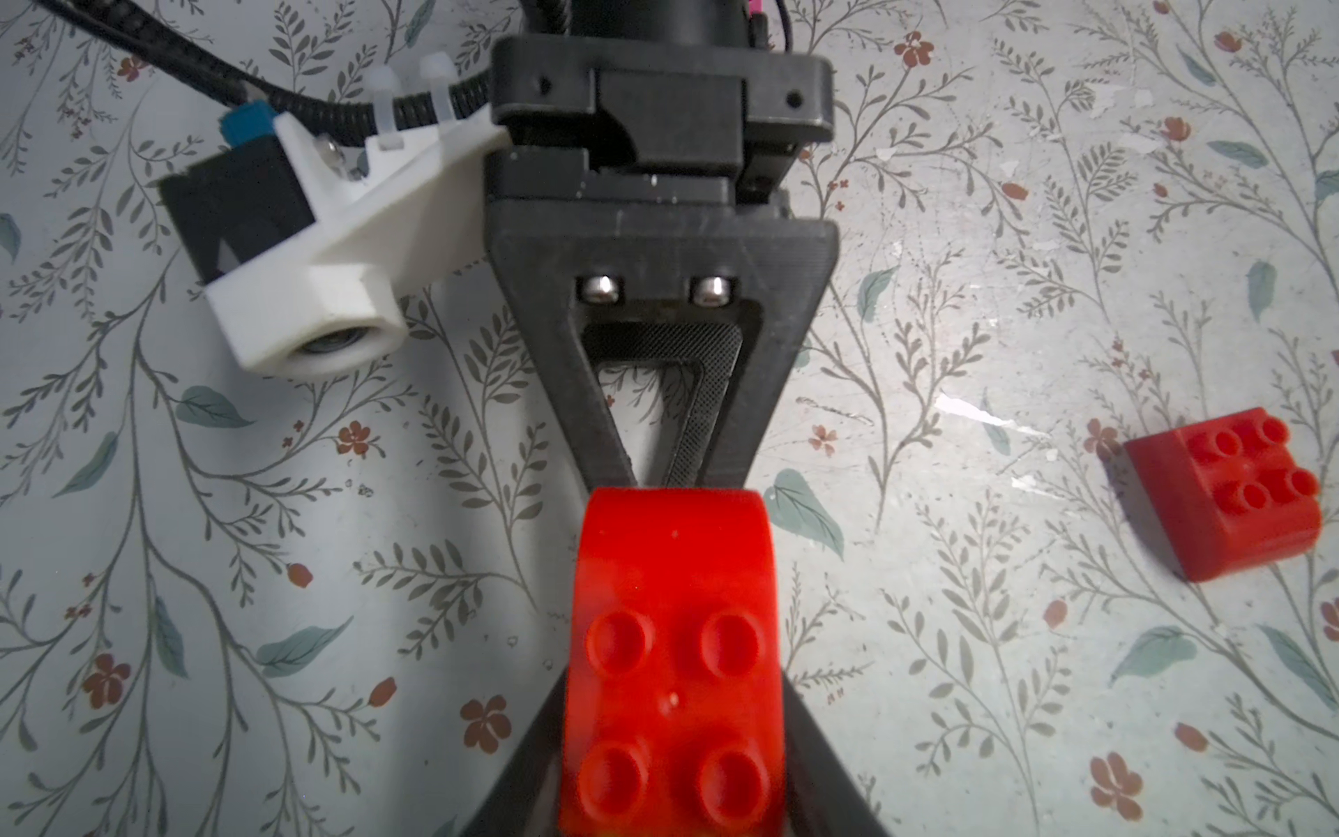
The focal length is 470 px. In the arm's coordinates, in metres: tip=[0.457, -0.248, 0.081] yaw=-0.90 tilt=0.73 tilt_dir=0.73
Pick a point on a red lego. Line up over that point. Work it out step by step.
Red lego: at (675, 652)
Spot straight below the gripper: (668, 683)
Gap right in the picture: about 0.003 m
Gap up in the picture: about 0.010 m
Picture right, in the arm's axes = (cos(yaw), sin(yaw)) = (cos(-0.90), sin(-0.90)) = (0.622, -0.783)
Picture up, in the arm's axes = (-sin(yaw), cos(yaw)) = (0.783, 0.622)
Move = gap right * picture right + gap up * picture up = 0.003 * (0.622, -0.783) + 0.010 * (0.783, 0.622) = (0.010, 0.004) m
Goal = tip + move = (0.457, -0.248) + (0.010, 0.004) = (0.467, -0.244) m
Length of the move = sqrt(0.010^2 + 0.004^2) = 0.011 m
Lined up before moving (within 0.02 m)? 0.011 < 0.02, so yes
